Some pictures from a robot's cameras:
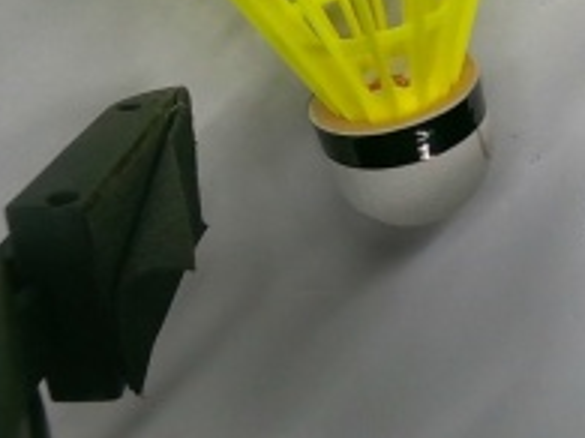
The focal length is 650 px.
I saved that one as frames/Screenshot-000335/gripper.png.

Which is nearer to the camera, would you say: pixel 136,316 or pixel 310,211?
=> Pixel 136,316.
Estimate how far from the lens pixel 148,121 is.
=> 9.6 cm.
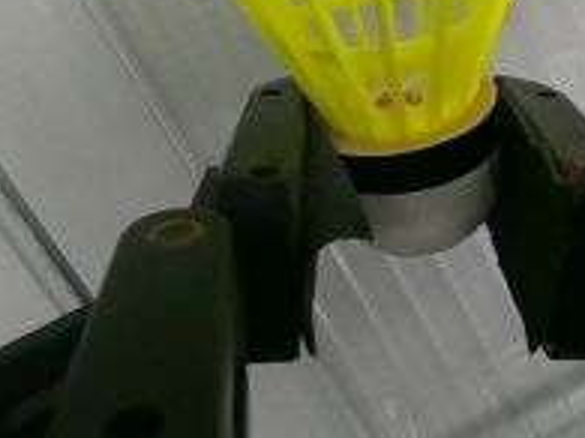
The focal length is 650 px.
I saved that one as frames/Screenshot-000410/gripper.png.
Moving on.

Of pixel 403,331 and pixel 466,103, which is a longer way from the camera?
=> Pixel 403,331.
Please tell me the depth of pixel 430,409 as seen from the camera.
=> 18.0 cm.
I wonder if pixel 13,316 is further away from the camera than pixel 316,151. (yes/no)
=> Yes.
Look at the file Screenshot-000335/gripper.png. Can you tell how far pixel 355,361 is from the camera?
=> 16.6 cm.
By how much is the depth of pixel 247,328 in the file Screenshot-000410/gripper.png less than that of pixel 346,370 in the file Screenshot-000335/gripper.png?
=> 8.0 cm.
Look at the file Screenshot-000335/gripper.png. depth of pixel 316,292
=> 16.1 cm.
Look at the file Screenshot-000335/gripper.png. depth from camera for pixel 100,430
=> 16.0 cm.
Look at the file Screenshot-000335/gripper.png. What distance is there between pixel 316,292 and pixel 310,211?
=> 2.0 cm.
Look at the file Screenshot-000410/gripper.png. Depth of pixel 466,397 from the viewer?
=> 18.1 cm.
